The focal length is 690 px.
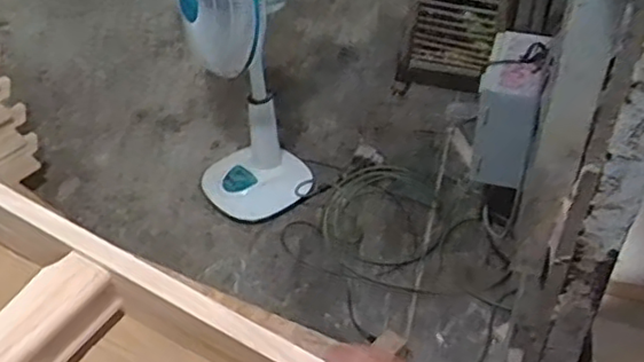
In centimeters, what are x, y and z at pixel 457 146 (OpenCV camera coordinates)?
(46.0, -11.8, 233.4)

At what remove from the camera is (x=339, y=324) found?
1869 mm

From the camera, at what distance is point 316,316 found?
1953 mm

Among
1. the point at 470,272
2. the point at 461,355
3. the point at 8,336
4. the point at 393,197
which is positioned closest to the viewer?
the point at 8,336

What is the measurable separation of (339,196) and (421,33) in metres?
0.743

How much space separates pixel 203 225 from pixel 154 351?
128.9cm

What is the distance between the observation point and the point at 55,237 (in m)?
0.950

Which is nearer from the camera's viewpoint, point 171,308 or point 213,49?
point 171,308

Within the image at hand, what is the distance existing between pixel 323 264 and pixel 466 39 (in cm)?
98.1

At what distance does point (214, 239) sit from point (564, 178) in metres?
1.320

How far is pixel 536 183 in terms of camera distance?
114.1 cm

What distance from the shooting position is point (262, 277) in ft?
6.716

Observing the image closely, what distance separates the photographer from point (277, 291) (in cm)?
202.1

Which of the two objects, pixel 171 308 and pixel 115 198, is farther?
pixel 115 198

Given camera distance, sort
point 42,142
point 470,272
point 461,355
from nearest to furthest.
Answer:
point 461,355 → point 470,272 → point 42,142

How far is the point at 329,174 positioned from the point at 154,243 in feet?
2.067

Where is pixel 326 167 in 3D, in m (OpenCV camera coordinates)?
(0.014, -0.047, 2.457)

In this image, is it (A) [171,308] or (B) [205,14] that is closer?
(A) [171,308]

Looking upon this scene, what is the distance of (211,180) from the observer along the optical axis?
2.338 m

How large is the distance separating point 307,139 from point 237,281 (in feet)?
2.476

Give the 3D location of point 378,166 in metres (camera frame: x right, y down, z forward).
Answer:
(0.193, -0.049, 2.342)

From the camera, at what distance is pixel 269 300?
6.455ft

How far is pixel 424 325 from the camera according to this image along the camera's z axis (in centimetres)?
181.6
